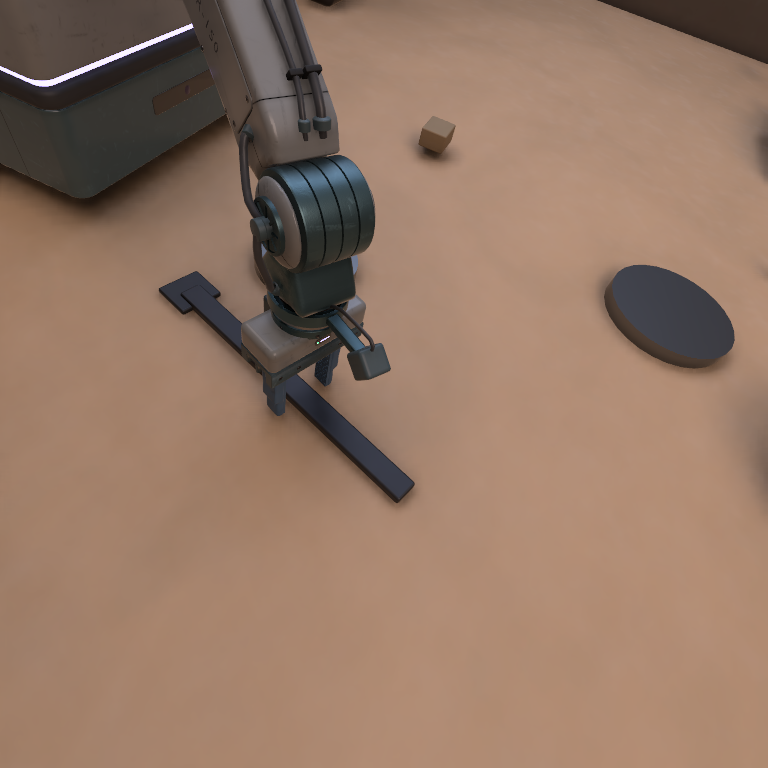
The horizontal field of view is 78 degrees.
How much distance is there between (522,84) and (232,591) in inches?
50.69

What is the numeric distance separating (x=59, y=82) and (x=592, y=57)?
4.771ft

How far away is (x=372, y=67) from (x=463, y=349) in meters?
0.81

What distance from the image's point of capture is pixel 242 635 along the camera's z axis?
1.272 feet

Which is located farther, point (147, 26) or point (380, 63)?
point (380, 63)

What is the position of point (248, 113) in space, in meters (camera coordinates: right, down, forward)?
(-0.088, -0.175, 0.304)

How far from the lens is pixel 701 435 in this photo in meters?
0.61

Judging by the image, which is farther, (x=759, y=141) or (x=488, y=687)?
(x=759, y=141)

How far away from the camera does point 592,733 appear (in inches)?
15.57

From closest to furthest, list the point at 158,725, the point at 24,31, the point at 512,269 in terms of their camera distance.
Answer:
the point at 158,725
the point at 24,31
the point at 512,269

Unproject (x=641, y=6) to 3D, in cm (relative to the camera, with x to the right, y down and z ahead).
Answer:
(95.0, -139.2, 173.6)

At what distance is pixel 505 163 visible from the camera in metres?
0.92

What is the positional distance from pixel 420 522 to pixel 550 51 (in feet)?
4.81

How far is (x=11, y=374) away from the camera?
479 millimetres

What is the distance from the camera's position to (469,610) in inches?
17.05

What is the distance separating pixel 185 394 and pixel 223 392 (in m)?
0.04

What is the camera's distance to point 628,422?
1.970ft

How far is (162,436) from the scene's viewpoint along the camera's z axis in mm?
472

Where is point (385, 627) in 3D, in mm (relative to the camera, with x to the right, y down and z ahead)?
(1, 213, 412)

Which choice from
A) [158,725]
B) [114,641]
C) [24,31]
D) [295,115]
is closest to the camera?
[295,115]

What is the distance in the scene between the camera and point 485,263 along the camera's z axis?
2.399ft

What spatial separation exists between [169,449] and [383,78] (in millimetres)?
957

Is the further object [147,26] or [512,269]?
[512,269]
